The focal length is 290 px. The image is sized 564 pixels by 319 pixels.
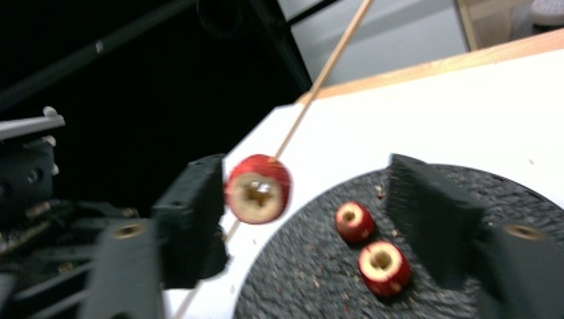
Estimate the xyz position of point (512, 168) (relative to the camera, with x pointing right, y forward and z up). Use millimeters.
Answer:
(167, 206, -6)

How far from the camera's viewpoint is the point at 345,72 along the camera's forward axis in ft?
5.70

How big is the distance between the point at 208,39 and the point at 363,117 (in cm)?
125.6

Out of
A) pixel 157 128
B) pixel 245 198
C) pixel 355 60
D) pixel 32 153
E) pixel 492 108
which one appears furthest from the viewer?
pixel 355 60

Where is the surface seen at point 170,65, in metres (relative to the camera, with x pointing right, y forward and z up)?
(-0.498, 1.305, 0.429)

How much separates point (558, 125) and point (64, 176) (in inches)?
51.45

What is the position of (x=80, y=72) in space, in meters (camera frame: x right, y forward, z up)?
(-0.749, 1.071, 0.329)

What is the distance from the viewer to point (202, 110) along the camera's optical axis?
1.41m

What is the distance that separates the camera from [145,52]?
48.39 inches

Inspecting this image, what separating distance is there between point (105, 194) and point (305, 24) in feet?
4.45

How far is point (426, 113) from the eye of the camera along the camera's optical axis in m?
0.32

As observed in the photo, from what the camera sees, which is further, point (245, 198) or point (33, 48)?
point (33, 48)

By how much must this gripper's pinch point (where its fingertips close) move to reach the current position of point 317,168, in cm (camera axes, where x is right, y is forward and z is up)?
(3.6, 24.6, -0.2)

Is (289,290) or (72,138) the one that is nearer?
(289,290)

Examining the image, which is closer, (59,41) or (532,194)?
(532,194)

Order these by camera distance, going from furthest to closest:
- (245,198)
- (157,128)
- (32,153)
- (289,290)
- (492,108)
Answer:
1. (157,128)
2. (492,108)
3. (289,290)
4. (32,153)
5. (245,198)

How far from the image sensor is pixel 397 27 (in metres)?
1.42

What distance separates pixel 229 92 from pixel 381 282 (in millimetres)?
1437

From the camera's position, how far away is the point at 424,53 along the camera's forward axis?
1.43m

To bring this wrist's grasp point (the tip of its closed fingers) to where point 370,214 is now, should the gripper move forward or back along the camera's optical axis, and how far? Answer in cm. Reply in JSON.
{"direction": "forward", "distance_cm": 10.4}

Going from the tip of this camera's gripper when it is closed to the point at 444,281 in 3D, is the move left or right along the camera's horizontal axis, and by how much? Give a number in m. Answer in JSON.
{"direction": "right", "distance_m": 0.032}

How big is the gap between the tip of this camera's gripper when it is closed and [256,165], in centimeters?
2.4

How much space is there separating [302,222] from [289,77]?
4.774ft

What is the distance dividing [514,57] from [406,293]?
311 millimetres

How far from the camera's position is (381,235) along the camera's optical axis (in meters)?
0.21

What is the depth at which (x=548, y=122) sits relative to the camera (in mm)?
219

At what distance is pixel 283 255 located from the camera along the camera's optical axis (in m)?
0.24
